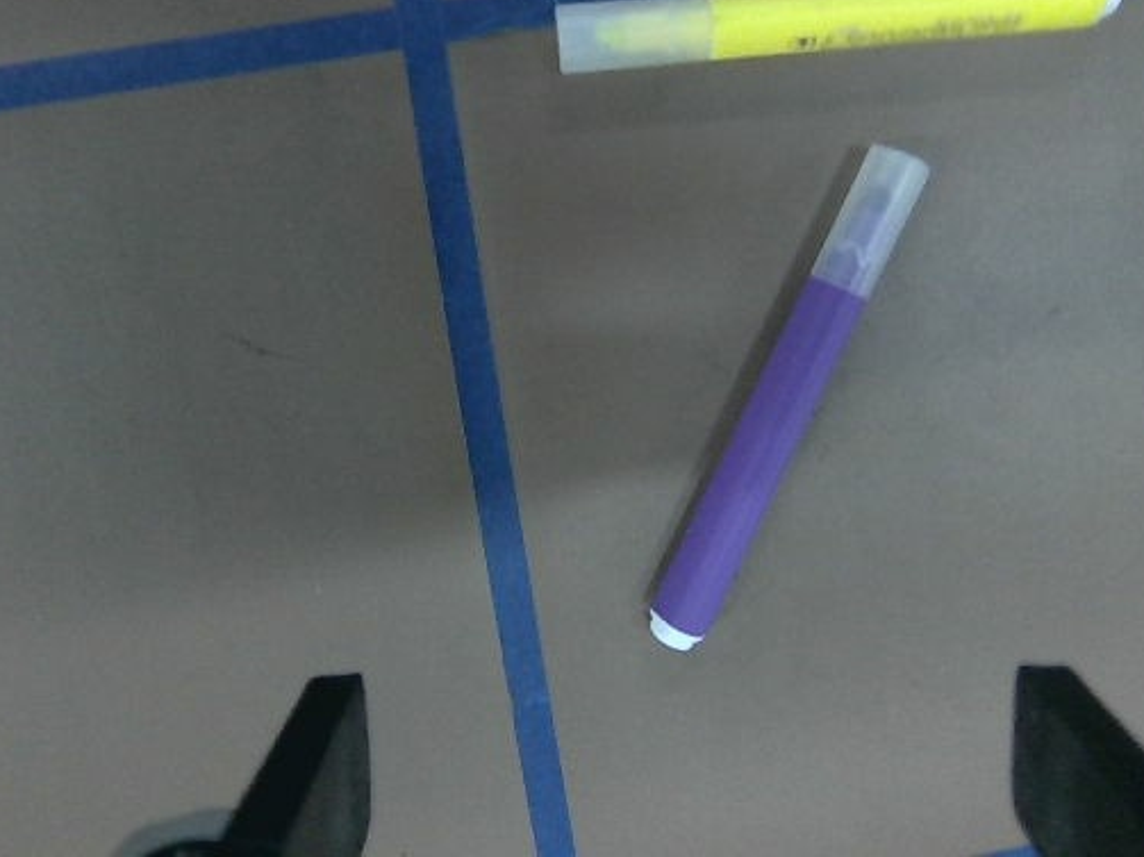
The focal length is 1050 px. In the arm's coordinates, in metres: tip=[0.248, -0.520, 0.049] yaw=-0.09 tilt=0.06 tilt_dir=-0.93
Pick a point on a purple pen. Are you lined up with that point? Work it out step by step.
Purple pen: at (885, 187)
Spot straight below the gripper: (640, 508)
Offset right in the picture ≈ 0.054 m
Offset up in the picture ≈ 0.073 m
Picture right, in the arm's axes = (cos(yaw), sin(yaw)) = (cos(-0.09), sin(-0.09)) = (0.996, -0.090)
Picture up, in the arm's axes = (-sin(yaw), cos(yaw)) = (0.090, 0.996)
Move = offset right · picture right + offset up · picture up = 0.054 · (0.996, -0.090) + 0.073 · (0.090, 0.996) = (0.060, 0.068) m
New position = tip + move = (0.248, -0.520) + (0.060, 0.068) = (0.308, -0.452) m
Distance to move = √(0.060² + 0.068²) = 0.091 m
Lined up (within 0.02 m)? 0.091 ≥ 0.02, so no
